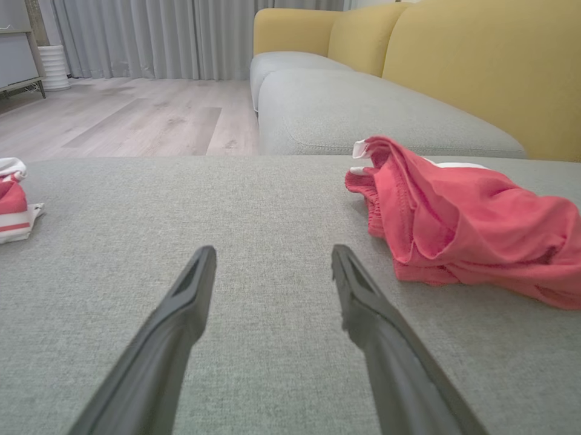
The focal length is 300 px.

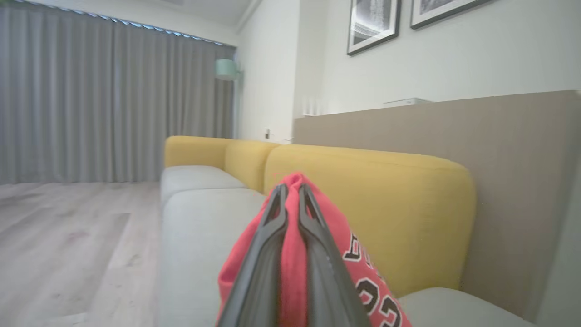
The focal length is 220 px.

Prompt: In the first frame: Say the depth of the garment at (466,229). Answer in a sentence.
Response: It's roughly 15 cm from the lens.

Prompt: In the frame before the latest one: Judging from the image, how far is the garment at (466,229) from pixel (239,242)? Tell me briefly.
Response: About 15 cm apart.

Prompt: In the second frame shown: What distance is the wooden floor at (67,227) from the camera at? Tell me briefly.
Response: Somewhere near 146 cm.

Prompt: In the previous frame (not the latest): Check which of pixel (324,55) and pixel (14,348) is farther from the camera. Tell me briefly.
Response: Farther: pixel (324,55)

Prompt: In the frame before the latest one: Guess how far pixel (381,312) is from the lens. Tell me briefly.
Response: 7 cm, roughly.

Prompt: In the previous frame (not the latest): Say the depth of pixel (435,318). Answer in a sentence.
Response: It's 18 cm away.

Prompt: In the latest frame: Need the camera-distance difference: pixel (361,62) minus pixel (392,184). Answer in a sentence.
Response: I'd say 85 cm.

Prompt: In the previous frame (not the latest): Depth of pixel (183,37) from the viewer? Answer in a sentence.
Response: Pixel (183,37) sits about 310 cm away.

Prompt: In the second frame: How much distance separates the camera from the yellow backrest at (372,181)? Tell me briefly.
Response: 73 cm.

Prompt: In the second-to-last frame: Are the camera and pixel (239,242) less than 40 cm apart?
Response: yes

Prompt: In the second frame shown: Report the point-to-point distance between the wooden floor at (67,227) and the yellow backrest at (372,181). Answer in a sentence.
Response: I get 197 cm.

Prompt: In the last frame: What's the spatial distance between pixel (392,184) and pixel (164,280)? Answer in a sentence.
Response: It comes to 69 cm.

